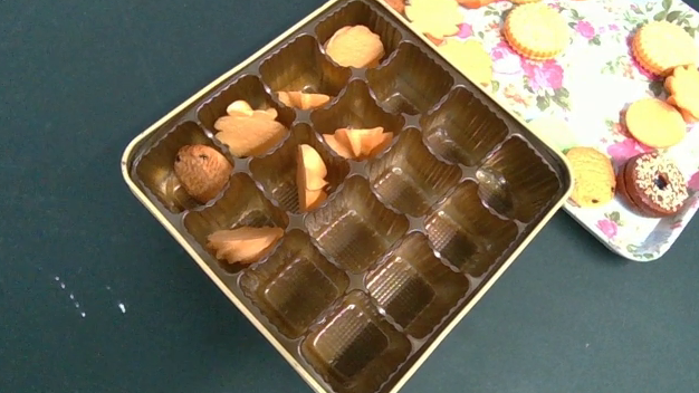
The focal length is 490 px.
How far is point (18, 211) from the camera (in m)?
0.284
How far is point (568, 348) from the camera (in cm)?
28.8
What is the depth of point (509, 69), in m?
0.353
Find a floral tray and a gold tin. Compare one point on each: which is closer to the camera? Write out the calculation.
Floral tray: at (574, 90), depth ≈ 35.3 cm
Gold tin: at (383, 264), depth ≈ 28.0 cm
Depths: 28.0 < 35.3
Answer: gold tin
